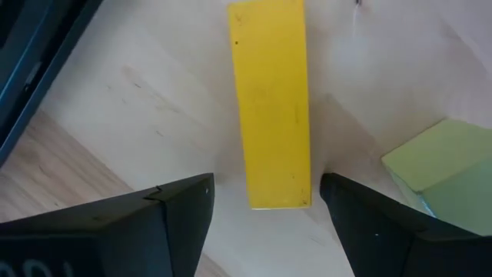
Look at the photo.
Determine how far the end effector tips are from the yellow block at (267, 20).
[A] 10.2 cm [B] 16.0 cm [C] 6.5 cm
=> [C]
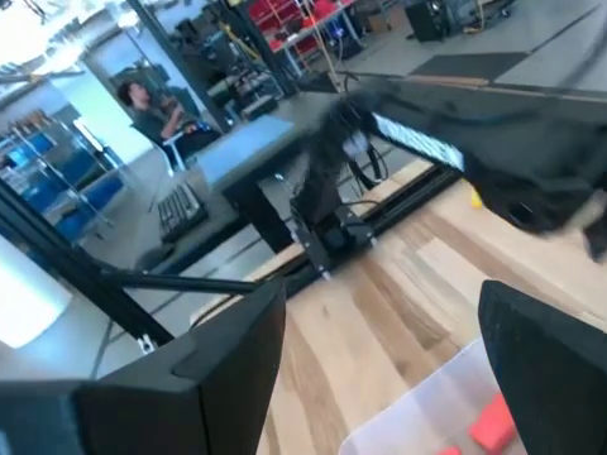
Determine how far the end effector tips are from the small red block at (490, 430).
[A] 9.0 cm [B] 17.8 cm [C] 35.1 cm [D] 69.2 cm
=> [C]
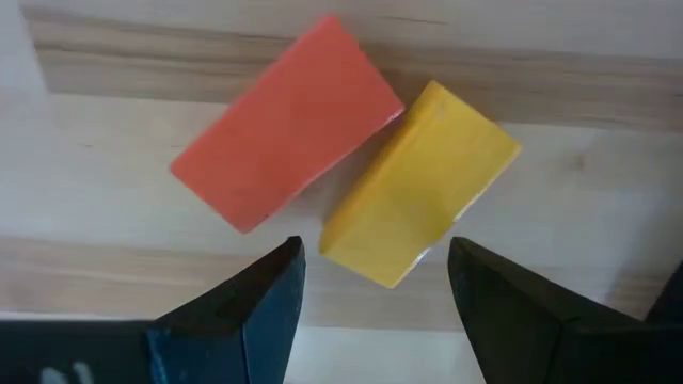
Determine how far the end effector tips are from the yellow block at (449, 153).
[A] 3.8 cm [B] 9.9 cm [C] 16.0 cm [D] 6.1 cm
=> [A]
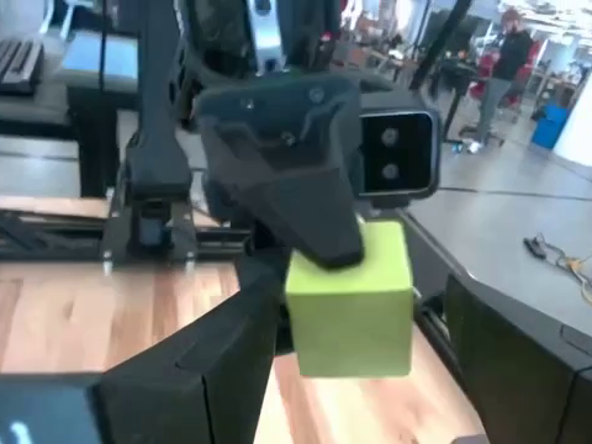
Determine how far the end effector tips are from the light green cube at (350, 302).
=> 1.6 cm
